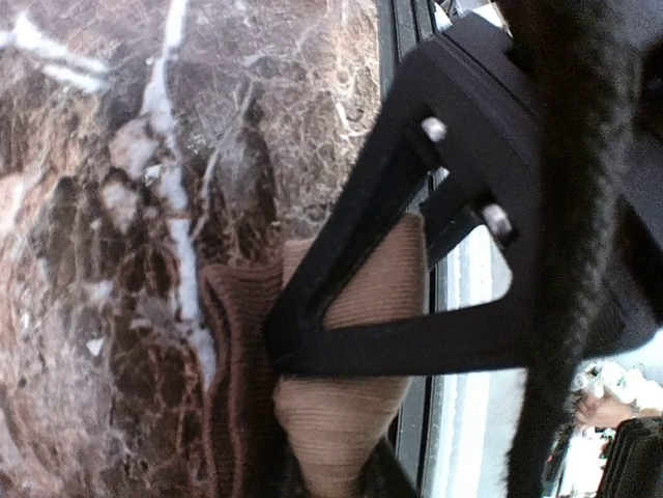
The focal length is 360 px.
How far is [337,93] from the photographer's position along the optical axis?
5.18 inches

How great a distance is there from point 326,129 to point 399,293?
0.246ft

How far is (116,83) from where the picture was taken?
2.76 inches

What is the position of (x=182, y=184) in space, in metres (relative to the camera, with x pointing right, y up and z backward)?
(-0.035, 0.016, -0.083)

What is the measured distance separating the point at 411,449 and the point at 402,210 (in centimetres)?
12.4

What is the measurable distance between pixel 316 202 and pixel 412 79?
0.060m

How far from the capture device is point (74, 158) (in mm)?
63

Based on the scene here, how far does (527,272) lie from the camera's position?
4.6 centimetres

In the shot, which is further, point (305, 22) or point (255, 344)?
point (305, 22)

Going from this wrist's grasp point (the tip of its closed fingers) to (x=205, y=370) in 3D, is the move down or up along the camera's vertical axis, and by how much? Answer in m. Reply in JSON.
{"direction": "up", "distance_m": 0.024}

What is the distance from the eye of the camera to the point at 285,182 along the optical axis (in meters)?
0.107

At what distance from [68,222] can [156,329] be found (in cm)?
3.1

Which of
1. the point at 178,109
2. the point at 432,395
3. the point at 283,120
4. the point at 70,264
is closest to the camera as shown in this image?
the point at 70,264

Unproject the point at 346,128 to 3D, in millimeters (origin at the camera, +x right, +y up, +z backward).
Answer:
(9, 47, -133)

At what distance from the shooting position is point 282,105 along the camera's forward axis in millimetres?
110

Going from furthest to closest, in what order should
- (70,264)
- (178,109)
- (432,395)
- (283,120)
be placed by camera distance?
(432,395) → (283,120) → (178,109) → (70,264)

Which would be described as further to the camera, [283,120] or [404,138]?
[283,120]

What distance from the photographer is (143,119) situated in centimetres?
7.5

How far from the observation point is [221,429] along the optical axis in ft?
0.267

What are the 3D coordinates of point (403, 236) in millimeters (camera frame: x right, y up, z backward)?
(17, 3, -76)

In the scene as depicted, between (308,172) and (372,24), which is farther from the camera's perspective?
(372,24)

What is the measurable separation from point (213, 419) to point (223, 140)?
0.074m

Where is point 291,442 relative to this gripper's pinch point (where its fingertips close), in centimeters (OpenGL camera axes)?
(-1.0, 0.8, 1.7)

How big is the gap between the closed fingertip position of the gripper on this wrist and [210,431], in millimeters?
35

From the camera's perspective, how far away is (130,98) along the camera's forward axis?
73 mm

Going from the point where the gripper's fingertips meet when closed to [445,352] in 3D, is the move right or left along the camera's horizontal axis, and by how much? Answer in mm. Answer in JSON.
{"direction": "right", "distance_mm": 18}
